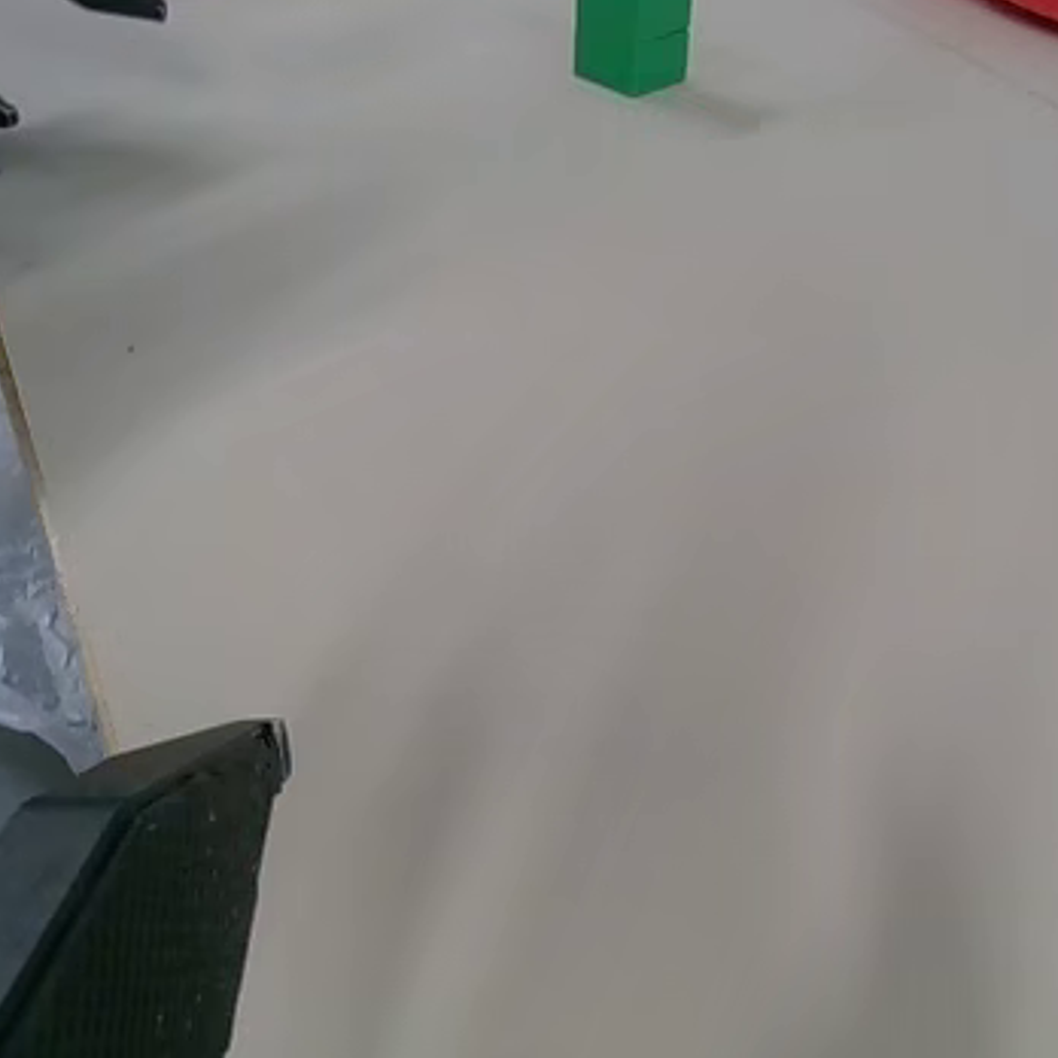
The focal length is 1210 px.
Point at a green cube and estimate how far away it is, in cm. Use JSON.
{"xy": [630, 22], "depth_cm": 41.7}
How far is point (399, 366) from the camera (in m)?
0.293
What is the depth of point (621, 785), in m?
0.201
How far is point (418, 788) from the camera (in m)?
0.198
